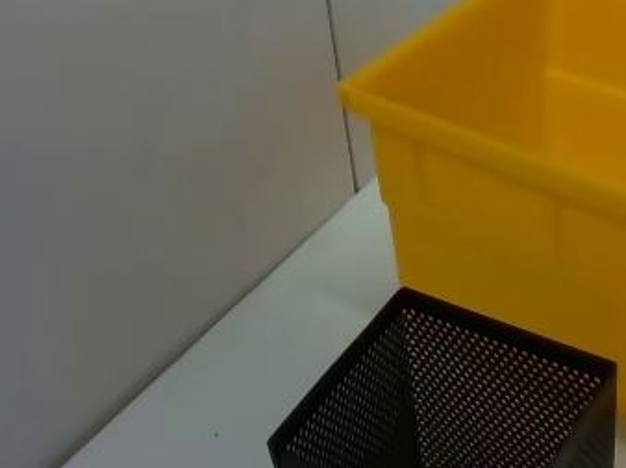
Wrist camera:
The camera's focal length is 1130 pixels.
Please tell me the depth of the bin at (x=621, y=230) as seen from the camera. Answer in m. Judging by eye, the bin at (x=621, y=230) is 0.375 m from the camera.
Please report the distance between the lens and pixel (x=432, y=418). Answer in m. The z-distance from the camera to pixel (x=432, y=418) is 0.382 m.
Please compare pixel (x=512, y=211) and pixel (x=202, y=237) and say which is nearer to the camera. Of pixel (x=512, y=211) and pixel (x=202, y=237), the one in front from the camera's view is pixel (x=512, y=211).
